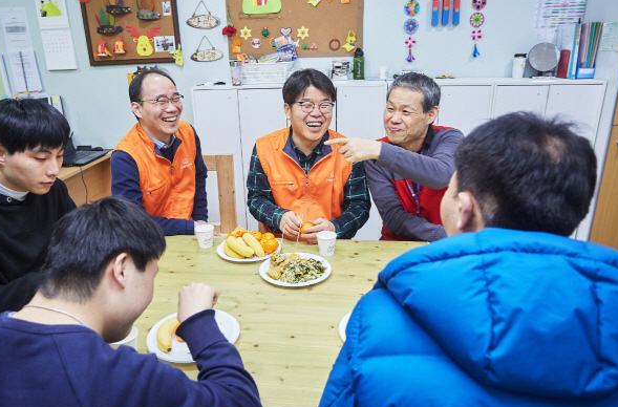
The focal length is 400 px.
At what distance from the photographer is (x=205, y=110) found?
3541 mm

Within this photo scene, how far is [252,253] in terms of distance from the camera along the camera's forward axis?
5.31 feet

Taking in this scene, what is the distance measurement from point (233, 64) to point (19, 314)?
3.22 m

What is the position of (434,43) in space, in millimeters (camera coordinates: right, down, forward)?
(1095, -1396, 3594)

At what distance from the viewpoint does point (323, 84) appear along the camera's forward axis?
2077mm

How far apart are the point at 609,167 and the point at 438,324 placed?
348 cm

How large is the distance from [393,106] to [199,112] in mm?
2101

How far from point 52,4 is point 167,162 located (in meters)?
2.62

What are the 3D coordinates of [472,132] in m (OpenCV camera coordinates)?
(0.33, -0.14, 0.83)

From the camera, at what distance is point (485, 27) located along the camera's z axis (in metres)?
3.54

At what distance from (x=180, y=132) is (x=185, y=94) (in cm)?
165

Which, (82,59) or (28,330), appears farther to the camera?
(82,59)

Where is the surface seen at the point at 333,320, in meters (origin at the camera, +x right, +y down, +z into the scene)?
(0.07, 0.36, 1.24)

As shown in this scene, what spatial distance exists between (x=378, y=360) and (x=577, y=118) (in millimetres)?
3462

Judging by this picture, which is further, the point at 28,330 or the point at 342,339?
the point at 342,339

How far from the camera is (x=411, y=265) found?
685 millimetres

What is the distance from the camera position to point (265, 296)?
1374 millimetres

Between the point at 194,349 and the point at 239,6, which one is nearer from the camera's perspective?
the point at 194,349

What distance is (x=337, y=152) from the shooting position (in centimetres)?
218

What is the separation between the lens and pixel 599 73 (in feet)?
10.8

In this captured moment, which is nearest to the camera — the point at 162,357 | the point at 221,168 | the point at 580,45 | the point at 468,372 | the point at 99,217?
the point at 468,372

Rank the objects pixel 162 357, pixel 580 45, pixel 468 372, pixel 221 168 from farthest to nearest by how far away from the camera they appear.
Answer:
1. pixel 580 45
2. pixel 221 168
3. pixel 162 357
4. pixel 468 372

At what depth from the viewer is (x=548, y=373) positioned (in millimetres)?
564
